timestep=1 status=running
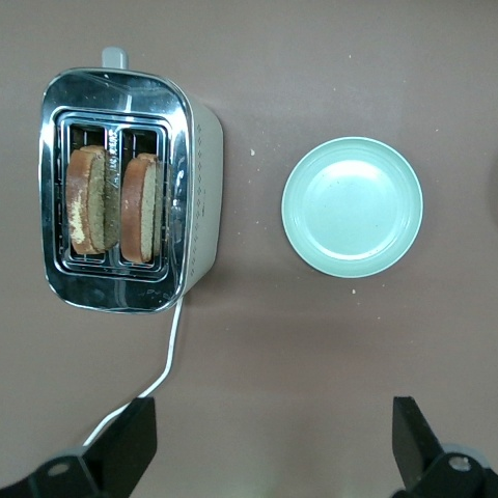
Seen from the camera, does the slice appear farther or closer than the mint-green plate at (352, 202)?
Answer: closer
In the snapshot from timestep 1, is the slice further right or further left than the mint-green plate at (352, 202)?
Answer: left
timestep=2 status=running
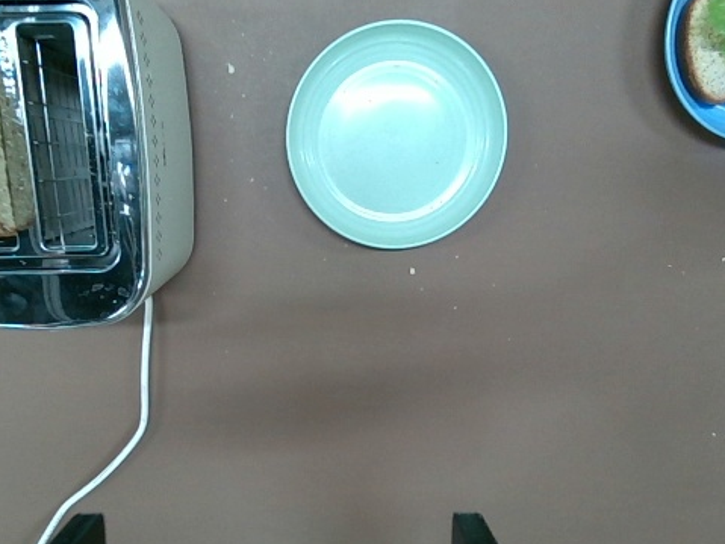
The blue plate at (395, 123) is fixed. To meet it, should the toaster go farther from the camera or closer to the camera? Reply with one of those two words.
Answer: farther
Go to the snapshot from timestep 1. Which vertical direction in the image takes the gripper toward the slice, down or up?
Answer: up
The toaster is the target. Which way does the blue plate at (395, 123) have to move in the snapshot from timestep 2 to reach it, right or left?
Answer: left
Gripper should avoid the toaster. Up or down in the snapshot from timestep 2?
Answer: down
